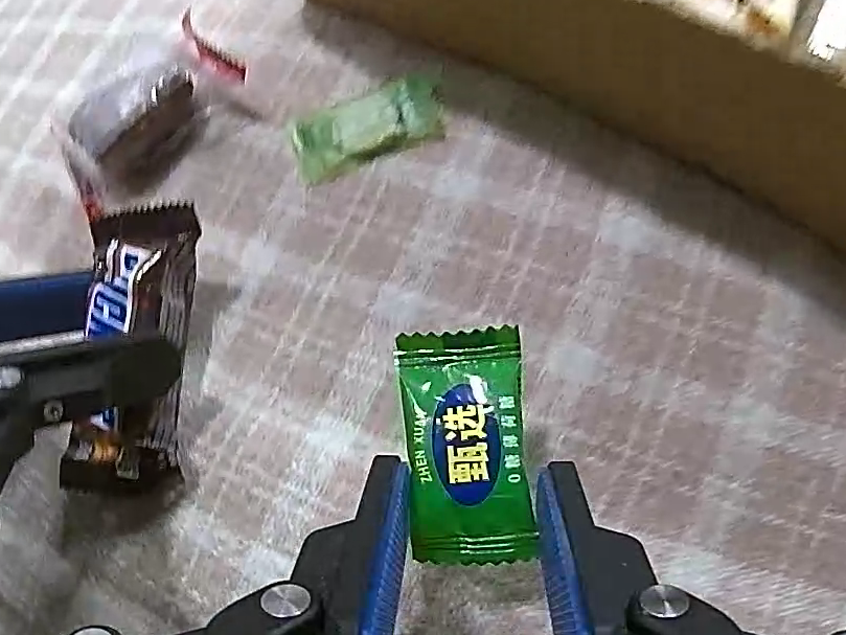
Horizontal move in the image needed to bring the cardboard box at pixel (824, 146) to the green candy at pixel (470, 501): left.
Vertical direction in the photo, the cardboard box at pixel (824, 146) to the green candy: down.
